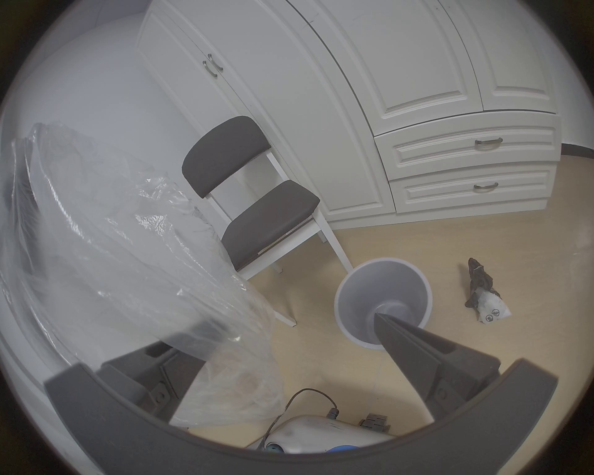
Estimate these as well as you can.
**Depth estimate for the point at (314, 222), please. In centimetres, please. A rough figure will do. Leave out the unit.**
44

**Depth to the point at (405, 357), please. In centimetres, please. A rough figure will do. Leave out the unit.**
6

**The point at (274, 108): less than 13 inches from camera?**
No.

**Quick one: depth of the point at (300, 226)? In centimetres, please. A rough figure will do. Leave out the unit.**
44

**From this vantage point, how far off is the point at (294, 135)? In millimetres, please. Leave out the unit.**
591

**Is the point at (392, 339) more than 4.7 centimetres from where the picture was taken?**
Yes.

